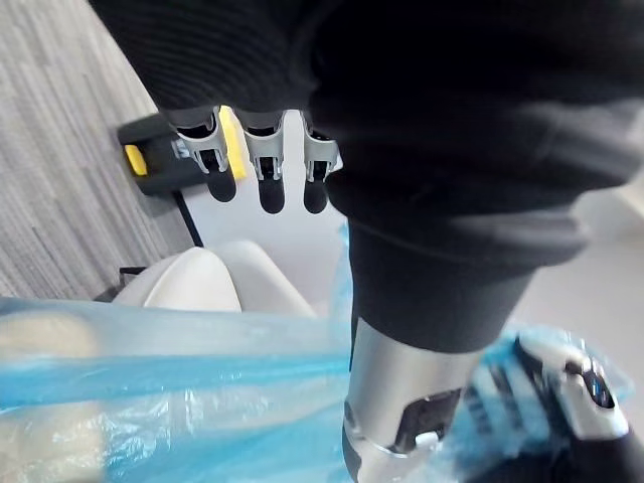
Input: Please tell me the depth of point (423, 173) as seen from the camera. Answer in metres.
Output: 0.048 metres
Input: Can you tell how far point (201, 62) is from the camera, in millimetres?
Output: 65 millimetres
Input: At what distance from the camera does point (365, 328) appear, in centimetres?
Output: 7.1 centimetres
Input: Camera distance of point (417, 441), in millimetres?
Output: 82 millimetres
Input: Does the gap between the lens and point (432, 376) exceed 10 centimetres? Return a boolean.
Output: false
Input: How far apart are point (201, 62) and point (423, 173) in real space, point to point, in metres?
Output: 0.053 metres
